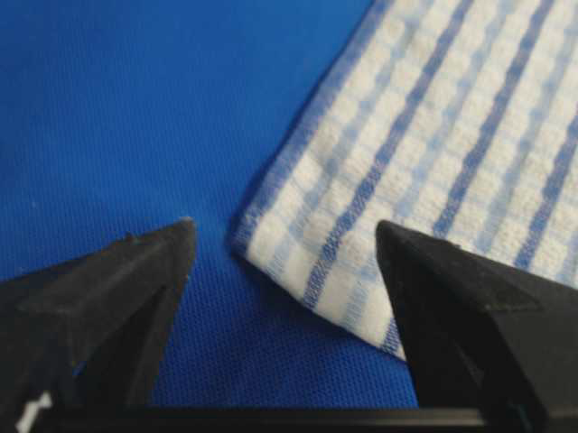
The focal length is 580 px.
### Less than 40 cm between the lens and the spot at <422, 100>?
Yes.

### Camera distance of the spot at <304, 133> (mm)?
190 mm.

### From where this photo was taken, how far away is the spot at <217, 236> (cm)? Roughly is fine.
18 cm.

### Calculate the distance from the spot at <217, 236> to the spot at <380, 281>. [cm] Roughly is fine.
5 cm.

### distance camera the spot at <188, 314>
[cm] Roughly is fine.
17 cm.

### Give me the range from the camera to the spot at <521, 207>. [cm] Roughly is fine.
18 cm.

